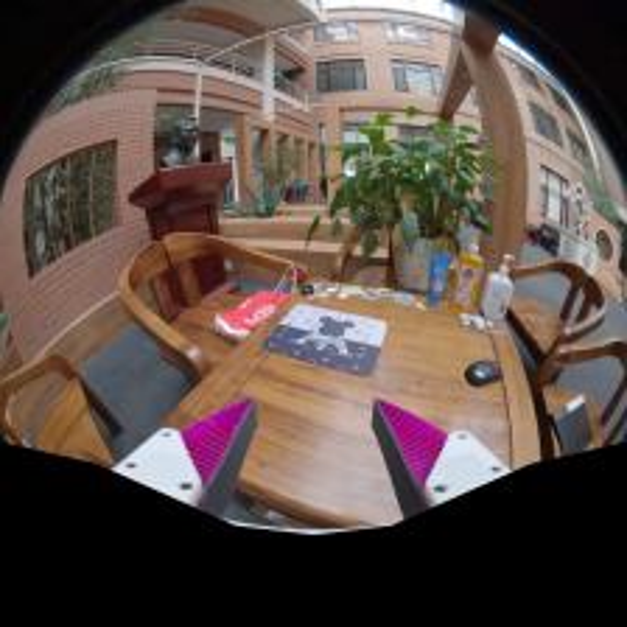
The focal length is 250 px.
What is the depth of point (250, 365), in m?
0.49
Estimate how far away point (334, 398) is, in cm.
41.0
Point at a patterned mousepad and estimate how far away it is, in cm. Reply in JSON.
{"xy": [328, 340], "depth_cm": 55.2}
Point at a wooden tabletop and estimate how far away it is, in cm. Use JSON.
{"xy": [337, 421], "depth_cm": 36.9}
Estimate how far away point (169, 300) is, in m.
0.95
